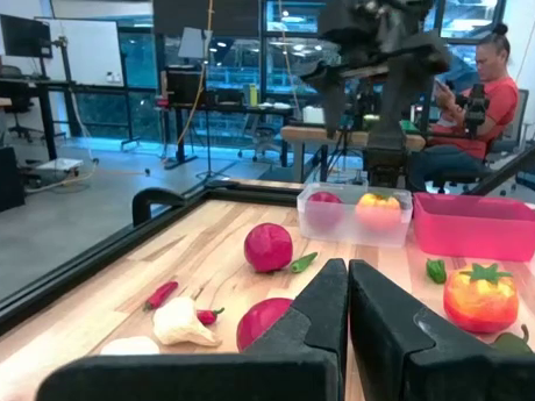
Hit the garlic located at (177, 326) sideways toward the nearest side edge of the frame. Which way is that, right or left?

left

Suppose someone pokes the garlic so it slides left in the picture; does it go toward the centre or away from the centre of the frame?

away from the centre

